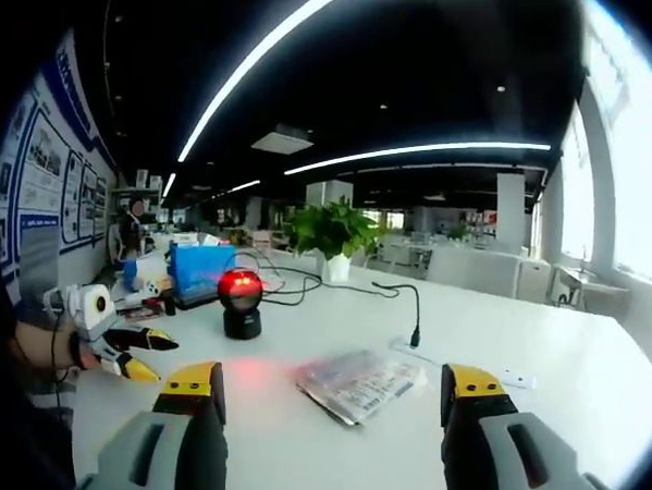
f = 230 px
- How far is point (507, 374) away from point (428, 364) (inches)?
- My estimate is 6.2 inches.
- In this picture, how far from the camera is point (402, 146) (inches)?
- I'd say 149.4 inches.
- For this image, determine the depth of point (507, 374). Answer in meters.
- Around 0.259 meters.
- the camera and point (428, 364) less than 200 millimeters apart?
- No.
